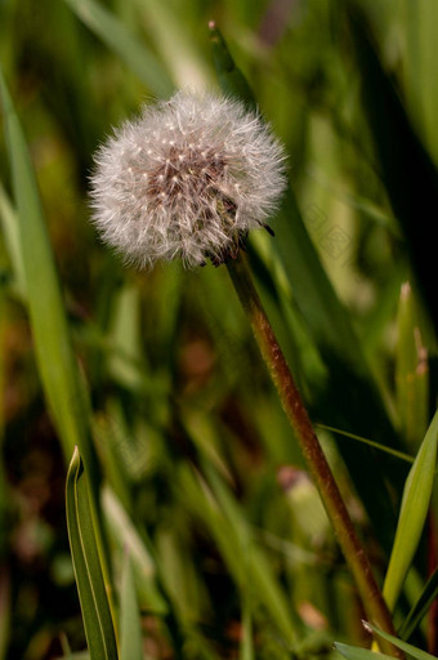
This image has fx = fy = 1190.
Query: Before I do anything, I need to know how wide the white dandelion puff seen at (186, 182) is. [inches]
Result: Probably around 1.7in.
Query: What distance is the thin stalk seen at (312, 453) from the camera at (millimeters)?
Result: Somewhere near 252mm.
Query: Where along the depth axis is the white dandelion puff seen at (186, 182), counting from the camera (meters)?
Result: Roughly 0.246m from the viewpoint.
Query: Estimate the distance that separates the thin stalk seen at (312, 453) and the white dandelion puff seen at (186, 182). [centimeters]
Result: I get 6.3cm.
